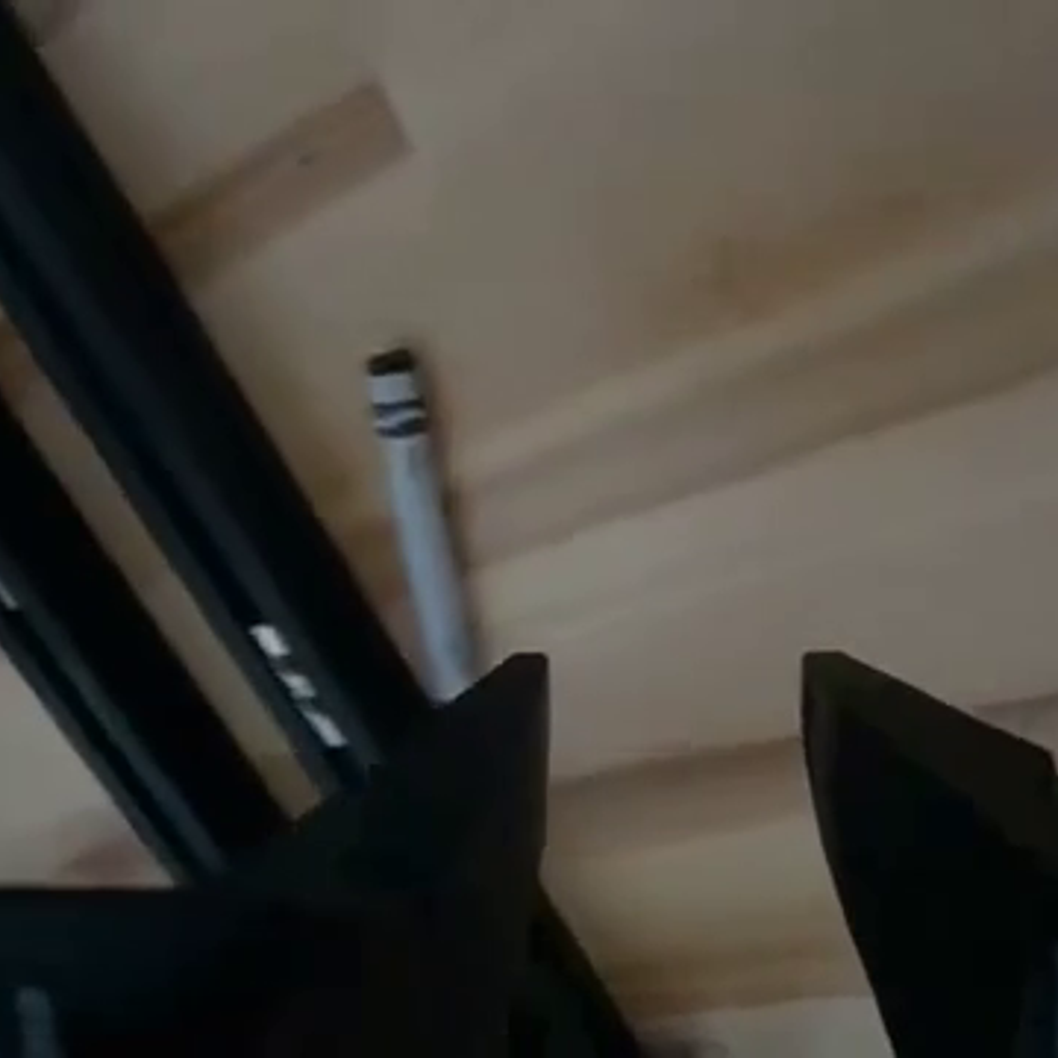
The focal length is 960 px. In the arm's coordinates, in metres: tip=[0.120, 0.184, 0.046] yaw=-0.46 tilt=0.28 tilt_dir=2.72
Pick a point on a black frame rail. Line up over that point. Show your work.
Black frame rail: at (163, 398)
Where the gripper would land: (756, 538)
Offset right in the image ≈ -0.102 m
Offset up in the image ≈ 0.021 m
Image right, in the arm's axes = (cos(yaw), sin(yaw)) = (cos(-0.46), sin(-0.46)) = (0.896, -0.444)
Image up, in the arm's axes = (-sin(yaw), cos(yaw)) = (0.444, 0.896)
Move = offset right · image right + offset up · image up = -0.102 · (0.896, -0.444) + 0.021 · (0.444, 0.896) = (-0.082, 0.064) m
Target = tip + move = (0.120, 0.184) + (-0.082, 0.064) = (0.038, 0.248) m
Distance to move = √((-0.082)² + 0.064²) = 0.104 m
Lined up already (within 0.02 m)? 0.104 ≥ 0.02, so no
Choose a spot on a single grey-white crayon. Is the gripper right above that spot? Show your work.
Single grey-white crayon: at (418, 504)
Where the gripper would land: (756, 538)
Offset right in the image ≈ -0.059 m
Offset up in the image ≈ 0.002 m
Image right, in the arm's axes = (cos(yaw), sin(yaw)) = (cos(-0.46), sin(-0.46)) = (0.896, -0.444)
Image up, in the arm's axes = (-sin(yaw), cos(yaw)) = (0.444, 0.896)
Move = offset right · image right + offset up · image up = -0.059 · (0.896, -0.444) + 0.002 · (0.444, 0.896) = (-0.052, 0.028) m
Target = tip + move = (0.120, 0.184) + (-0.052, 0.028) = (0.068, 0.212) m
Distance to move = √((-0.052)² + 0.028²) = 0.059 m
Lined up (within 0.02 m)? 0.059 ≥ 0.02, so no
